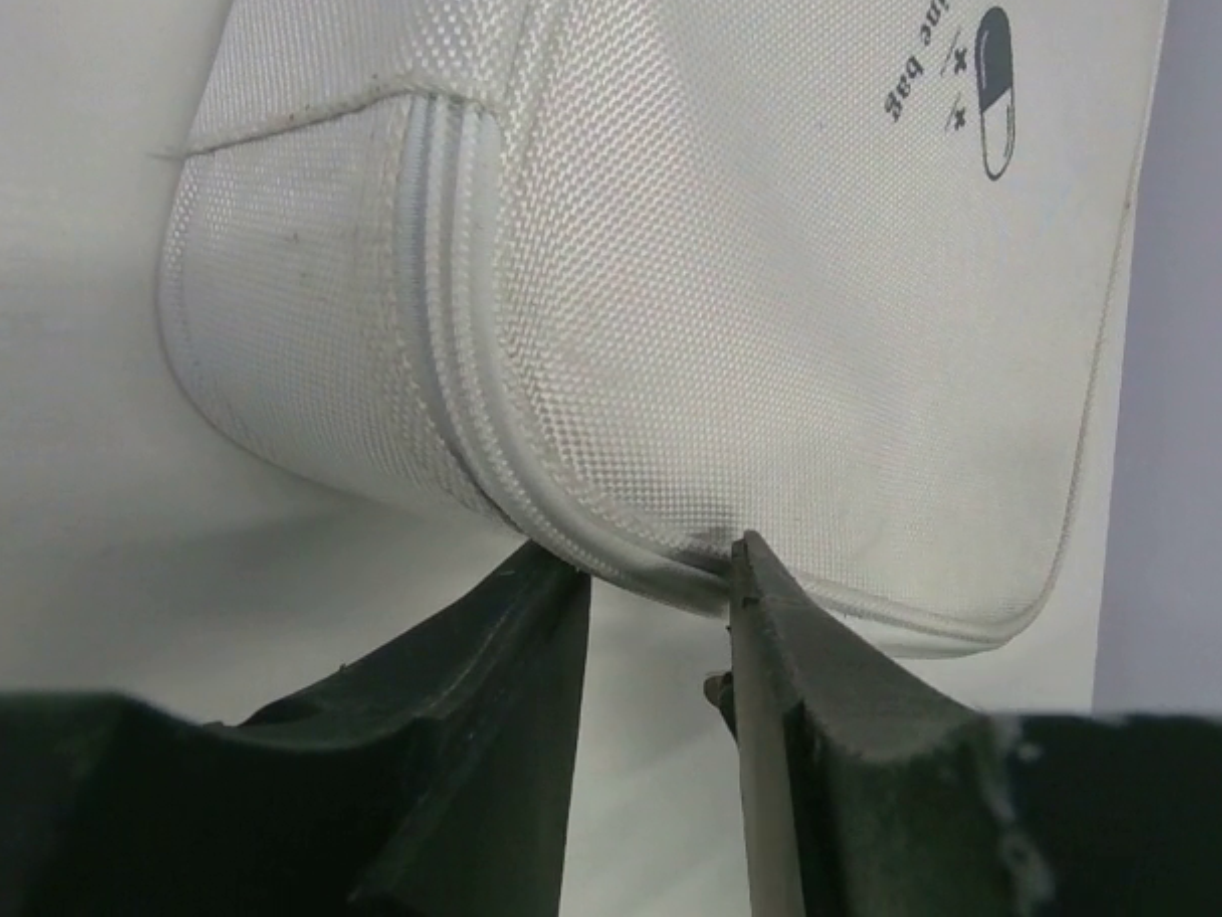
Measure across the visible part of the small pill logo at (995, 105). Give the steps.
True size ≈ 3.9 cm
Opposite edges: (991, 9), (998, 177)
Size in pixels = sqrt((998 - 991)^2 + (177 - 9)^2) = 168 px
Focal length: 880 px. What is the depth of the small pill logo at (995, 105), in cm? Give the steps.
Distance from the camera = focal length * true size / size in pixels = 880 * 3.9 / 168 = 20.4 cm
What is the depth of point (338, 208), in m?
0.118
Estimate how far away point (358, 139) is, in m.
0.115
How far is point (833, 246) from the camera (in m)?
0.165
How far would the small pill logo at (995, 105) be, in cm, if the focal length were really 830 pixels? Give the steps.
Distance from the camera = focal length * true size / size in pixels = 830 * 3.9 / 168 = 19.3 cm
